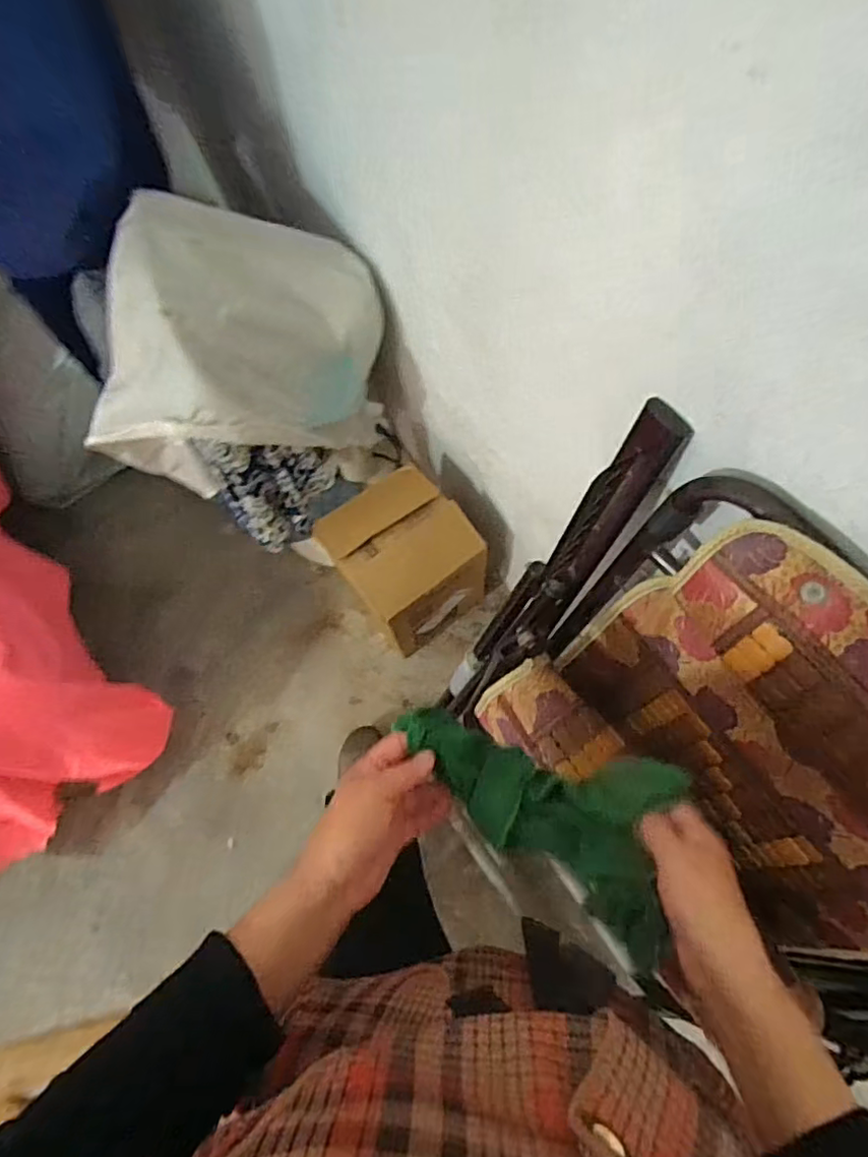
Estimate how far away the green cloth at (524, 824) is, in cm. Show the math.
Endpoints: (398, 719), (668, 948)
Physical size ≈ 27.2 cm
Size in pixels = sqrt((668 - 398)^2 + (948 - 719)^2) = 354 px
Focal length ≈ 610 px
Distance from the camera = focal length * physical size / size in pixels = 610 * 27.2 / 354 = 46.9 cm
